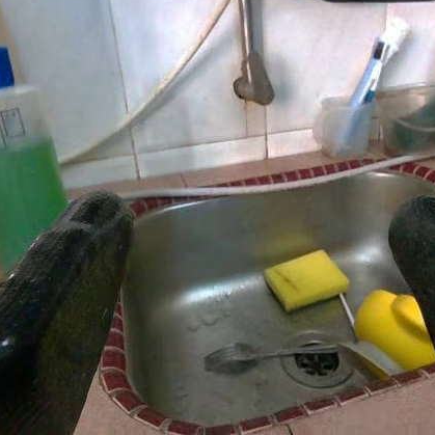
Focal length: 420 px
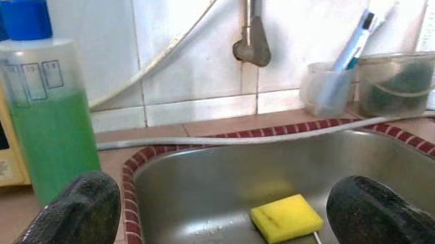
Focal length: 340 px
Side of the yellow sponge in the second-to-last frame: right.
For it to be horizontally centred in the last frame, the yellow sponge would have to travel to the left.
